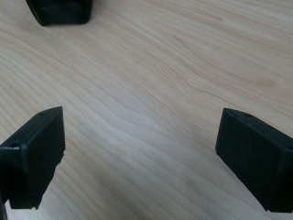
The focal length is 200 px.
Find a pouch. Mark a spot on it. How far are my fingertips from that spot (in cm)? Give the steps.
Where the fingertips would meet: pixel (136, 121), depth ≈ 11.2 cm
Pouch: pixel (60, 11), depth ≈ 20.6 cm
Forward = object depth − fingertip depth = 20.6 − 11.2 = 9.4 cm
Right of the fingertips ≈ -7.2 cm
Down from the fingertips ≈ -10.9 cm
Straight-line distance = √(forward² + right² + down²) = √(9.4² + (-7.2)² + (-10.9)²) = 16.1 cm
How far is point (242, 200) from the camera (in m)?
0.115
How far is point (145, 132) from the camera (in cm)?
14.2
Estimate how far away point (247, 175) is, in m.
0.078
